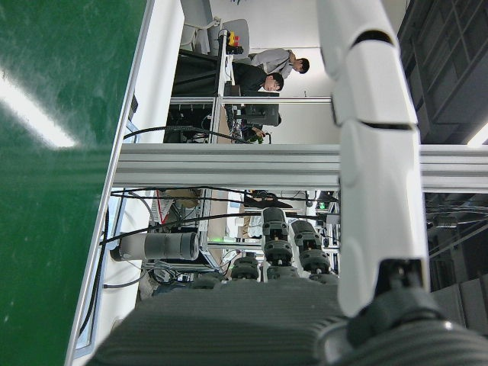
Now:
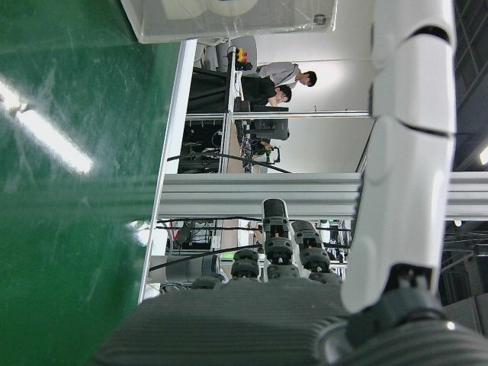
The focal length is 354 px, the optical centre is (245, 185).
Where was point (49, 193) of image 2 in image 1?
out of view
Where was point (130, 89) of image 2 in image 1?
[77, 42]
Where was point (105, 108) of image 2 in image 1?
[44, 56]
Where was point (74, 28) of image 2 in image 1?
out of view
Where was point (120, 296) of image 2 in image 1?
[64, 247]
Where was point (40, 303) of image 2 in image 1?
out of view
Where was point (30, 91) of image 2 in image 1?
out of view
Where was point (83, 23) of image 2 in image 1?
out of view
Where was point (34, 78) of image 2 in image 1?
out of view
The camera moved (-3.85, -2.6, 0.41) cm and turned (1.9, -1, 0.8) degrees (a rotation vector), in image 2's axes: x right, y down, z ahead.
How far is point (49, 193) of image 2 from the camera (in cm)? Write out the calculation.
Match in image 1: out of view, so can't triangulate
Depth ≈ 18.5 cm
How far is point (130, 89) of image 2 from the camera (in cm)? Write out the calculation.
Match in image 1: (77, 42)
Lens distortion: small
Corrected for the turn = (77, 42) rotated by (-1.9, 1, -0.8) degrees = (85, 59)
Shift in x = 85 - 130 = -45 px
Pixels from centre = 85 - 245 = -160 px
Depth = (focal length × move right - pixels from centre × move ahead) / shift = (354 × (-3.85) - (-160) × 0.41) / (-45) = (-1362.9 - (-65.6)) / (-45) = -1297.3 / (-45) = 28.8 cm
